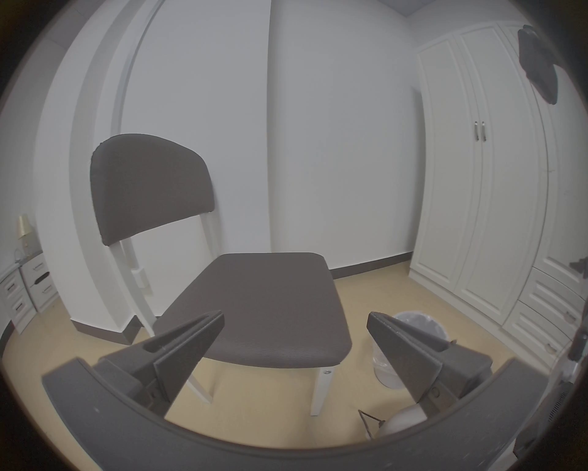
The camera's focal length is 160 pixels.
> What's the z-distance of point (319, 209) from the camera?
Approx. 942 mm
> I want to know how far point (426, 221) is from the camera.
Approx. 900 mm
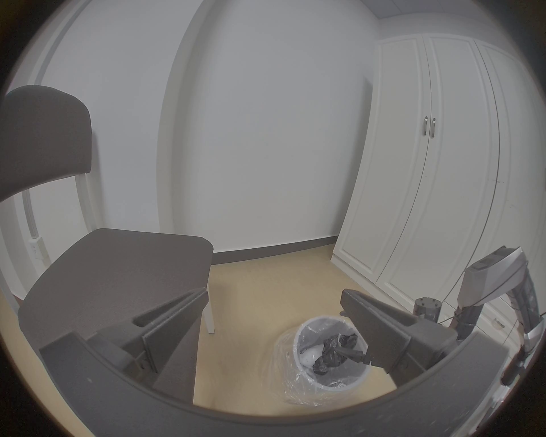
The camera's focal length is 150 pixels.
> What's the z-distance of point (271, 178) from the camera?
Approx. 822 mm
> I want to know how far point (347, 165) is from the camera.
Approx. 1080 mm
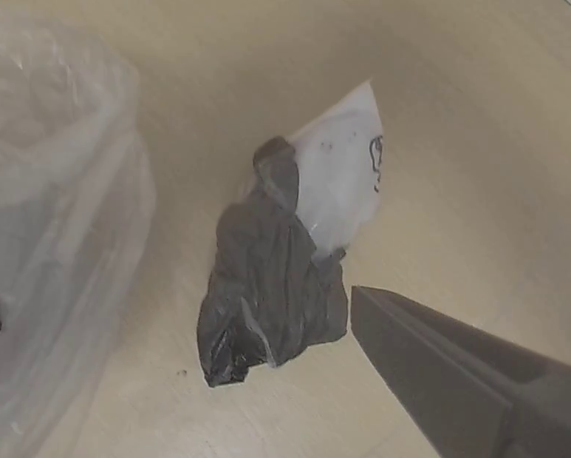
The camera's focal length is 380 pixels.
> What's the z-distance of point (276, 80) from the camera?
Approx. 334 mm
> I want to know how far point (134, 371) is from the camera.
Approx. 283 mm
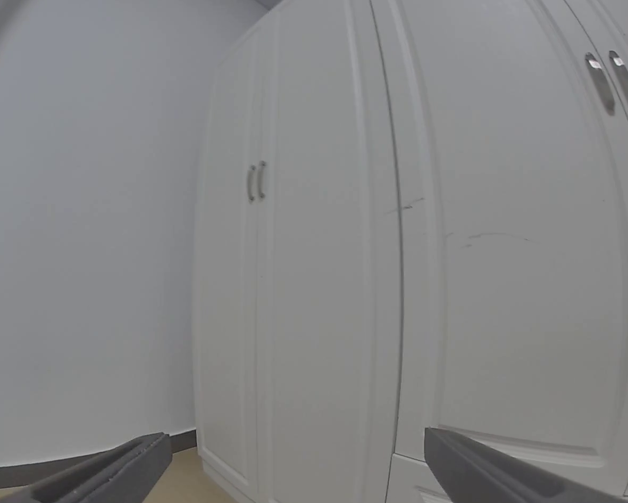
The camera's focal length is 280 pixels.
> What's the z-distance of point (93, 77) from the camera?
Approx. 874 mm
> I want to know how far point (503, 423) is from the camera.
Approx. 312 mm
